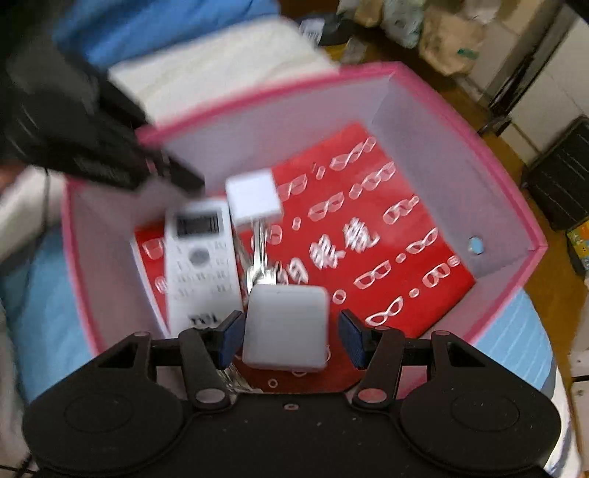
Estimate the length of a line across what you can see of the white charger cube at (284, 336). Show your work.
Physical size ≈ 6.1 cm
Opposite edges: (283, 370), (288, 285)
Apparent size = √((288 − 283)² + (370 − 285)²) = 85 px
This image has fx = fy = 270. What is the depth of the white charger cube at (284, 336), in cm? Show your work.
Distance = focal length × physical size ÷ apparent size = 270 × 6.1 ÷ 85 = 19.4 cm
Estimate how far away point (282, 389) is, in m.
0.19
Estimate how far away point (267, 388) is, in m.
0.19
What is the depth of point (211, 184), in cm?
24.4
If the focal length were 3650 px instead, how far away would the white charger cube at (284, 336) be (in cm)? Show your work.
Distance = focal length × physical size ÷ apparent size = 3650 × 6.1 ÷ 85 = 261.9 cm
